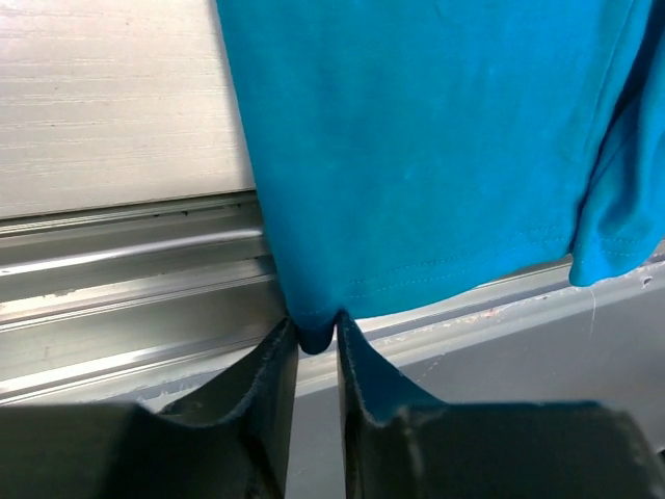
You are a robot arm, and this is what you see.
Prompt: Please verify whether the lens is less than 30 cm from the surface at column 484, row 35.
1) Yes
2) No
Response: 1

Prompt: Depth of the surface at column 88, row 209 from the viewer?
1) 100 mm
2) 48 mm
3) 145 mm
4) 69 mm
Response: 1

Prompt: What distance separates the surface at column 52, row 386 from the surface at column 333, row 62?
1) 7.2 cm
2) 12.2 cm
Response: 2

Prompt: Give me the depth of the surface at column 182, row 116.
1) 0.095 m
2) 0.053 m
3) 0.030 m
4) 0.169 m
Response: 1

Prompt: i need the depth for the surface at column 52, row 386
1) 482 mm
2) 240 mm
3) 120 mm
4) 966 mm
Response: 3

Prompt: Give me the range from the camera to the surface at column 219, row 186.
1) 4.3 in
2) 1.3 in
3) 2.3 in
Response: 1

